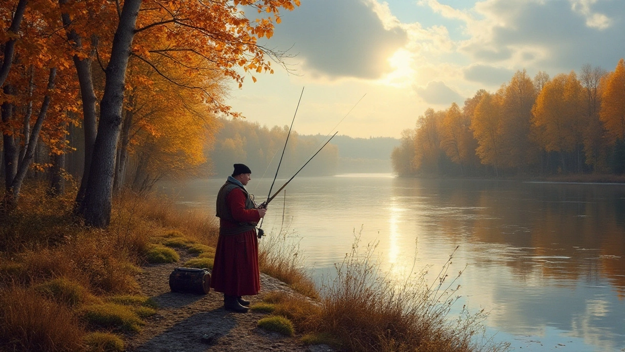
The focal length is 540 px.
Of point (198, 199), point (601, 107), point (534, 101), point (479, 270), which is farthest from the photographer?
point (534, 101)

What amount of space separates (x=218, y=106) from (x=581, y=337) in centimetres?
925

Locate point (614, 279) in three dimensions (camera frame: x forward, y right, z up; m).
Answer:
(12.89, 7.25, -2.48)

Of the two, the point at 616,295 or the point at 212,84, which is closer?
the point at 616,295

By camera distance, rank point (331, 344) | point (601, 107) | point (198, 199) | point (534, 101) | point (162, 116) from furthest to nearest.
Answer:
point (534, 101) → point (601, 107) → point (198, 199) → point (162, 116) → point (331, 344)

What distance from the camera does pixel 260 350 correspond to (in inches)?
233

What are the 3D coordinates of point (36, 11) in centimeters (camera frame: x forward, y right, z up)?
(1298, -667, 396)

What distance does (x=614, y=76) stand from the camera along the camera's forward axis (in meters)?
53.9

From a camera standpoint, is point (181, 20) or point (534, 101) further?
point (534, 101)

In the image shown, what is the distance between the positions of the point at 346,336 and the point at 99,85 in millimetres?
16094

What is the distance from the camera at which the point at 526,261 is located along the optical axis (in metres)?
15.2

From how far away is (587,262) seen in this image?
14.9 metres

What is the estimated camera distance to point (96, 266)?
24.8 ft

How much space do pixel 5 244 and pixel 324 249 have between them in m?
10.3

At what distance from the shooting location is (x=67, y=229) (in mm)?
9414

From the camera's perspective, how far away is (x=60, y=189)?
15141mm

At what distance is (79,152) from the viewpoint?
25.9 metres

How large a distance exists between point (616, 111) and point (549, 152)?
45.0 ft

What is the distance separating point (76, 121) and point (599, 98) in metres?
59.1

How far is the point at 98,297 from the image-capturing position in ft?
22.6

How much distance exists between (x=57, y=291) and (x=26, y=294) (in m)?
0.68

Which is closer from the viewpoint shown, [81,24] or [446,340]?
[446,340]

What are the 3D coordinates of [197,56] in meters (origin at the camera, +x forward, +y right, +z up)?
(17.95, -3.84, 3.97)
